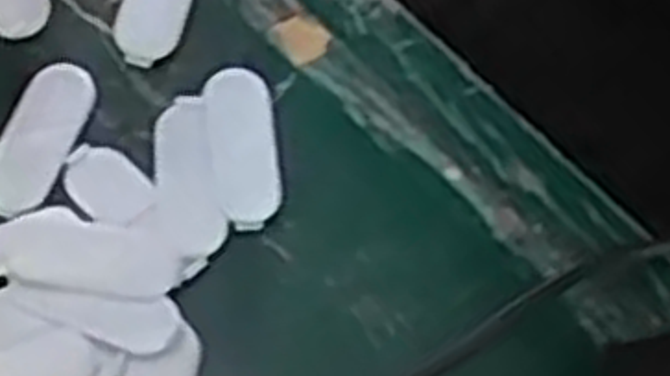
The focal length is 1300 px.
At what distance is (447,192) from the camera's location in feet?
1.270

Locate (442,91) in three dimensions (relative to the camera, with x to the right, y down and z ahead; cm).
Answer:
(3.2, -2.9, 40.0)

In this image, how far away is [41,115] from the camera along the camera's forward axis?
37.9 centimetres

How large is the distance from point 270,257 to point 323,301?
20mm

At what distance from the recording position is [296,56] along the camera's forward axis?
1.313 ft

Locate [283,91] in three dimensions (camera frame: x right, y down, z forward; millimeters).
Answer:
(-16, -29, 394)

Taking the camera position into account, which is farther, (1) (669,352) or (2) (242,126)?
(2) (242,126)

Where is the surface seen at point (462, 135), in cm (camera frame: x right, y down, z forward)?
(3.8, -1.6, 39.5)

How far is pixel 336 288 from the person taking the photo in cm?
37.1

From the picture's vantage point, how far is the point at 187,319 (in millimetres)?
362

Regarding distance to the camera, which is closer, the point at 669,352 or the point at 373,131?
the point at 669,352

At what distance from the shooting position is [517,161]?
15.51 inches

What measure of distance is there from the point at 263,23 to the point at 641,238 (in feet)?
0.424

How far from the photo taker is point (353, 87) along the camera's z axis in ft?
1.305

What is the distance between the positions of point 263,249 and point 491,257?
0.066m

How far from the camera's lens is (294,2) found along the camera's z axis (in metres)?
0.407

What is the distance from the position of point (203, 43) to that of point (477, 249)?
103mm

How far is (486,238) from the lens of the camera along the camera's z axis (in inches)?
15.06

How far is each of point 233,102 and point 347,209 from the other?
4.7cm

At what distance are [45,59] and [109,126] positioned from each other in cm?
2.9
